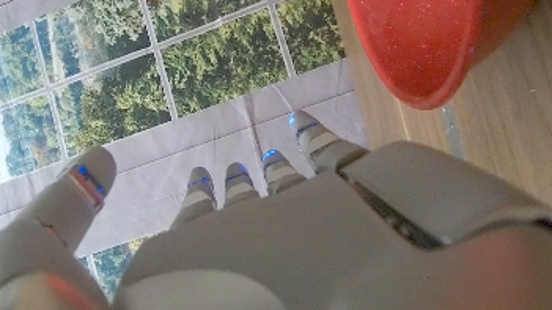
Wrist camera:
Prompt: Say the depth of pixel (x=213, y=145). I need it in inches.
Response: 21.6 in.

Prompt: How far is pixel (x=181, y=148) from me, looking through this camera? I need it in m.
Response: Looks like 0.548 m.

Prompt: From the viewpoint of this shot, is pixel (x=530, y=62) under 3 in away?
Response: no

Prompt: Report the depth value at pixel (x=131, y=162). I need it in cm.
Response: I'd estimate 54.8 cm.

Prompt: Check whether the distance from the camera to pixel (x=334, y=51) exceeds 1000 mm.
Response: no

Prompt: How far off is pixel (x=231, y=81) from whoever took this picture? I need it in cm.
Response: 54.5 cm, roughly.

